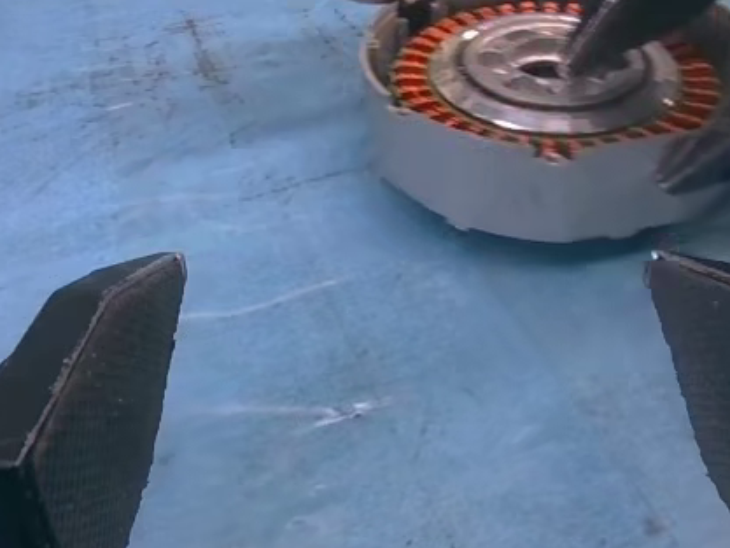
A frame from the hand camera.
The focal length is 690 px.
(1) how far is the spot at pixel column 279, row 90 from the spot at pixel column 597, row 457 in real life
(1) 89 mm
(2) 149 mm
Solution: 2
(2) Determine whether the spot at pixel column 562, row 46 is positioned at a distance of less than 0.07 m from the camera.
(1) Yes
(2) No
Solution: 2
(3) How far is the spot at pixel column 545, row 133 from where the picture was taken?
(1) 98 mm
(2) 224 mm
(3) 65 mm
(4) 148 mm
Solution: 4
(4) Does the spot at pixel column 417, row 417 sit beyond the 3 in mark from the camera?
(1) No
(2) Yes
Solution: 2
